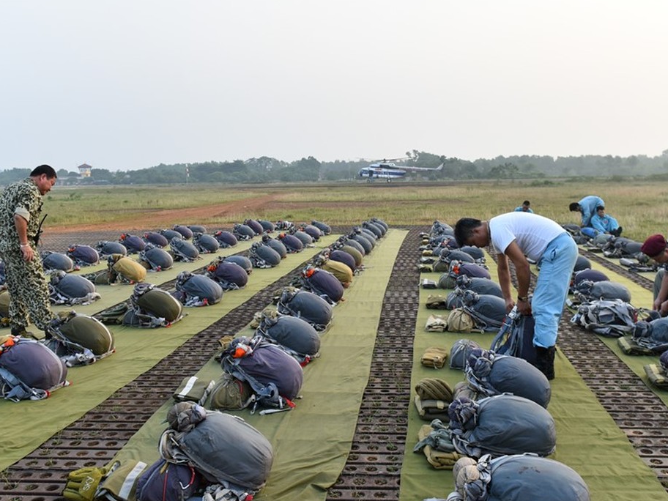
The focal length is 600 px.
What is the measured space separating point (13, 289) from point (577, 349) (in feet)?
28.2

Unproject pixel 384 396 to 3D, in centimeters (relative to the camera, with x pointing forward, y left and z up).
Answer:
(741, -63, -181)

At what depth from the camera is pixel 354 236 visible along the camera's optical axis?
2003 centimetres

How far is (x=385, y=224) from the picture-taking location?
2666 cm

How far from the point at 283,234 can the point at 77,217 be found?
2348cm

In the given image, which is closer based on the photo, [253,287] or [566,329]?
[566,329]

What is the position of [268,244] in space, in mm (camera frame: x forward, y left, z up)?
(18447, 2030, 189)

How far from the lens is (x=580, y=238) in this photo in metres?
22.0

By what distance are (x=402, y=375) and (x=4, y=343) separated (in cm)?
510

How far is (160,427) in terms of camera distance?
21.4 ft

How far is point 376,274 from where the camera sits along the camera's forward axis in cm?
1618

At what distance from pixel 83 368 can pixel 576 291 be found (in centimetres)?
929

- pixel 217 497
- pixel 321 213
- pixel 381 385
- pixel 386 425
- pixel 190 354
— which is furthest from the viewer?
pixel 321 213

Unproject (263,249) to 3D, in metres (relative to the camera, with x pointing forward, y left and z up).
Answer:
(17.54, 2.08, 0.03)

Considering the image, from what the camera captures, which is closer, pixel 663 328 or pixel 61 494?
pixel 61 494

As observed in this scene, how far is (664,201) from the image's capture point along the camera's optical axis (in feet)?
139

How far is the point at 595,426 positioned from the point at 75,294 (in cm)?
1072

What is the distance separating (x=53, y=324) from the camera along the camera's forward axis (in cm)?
861

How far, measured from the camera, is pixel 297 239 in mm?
20649

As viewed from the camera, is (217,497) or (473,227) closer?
(217,497)

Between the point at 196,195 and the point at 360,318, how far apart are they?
5958 centimetres

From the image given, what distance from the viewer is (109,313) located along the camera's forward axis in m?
11.1

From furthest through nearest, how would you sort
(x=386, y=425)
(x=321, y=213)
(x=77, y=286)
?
(x=321, y=213) > (x=77, y=286) > (x=386, y=425)
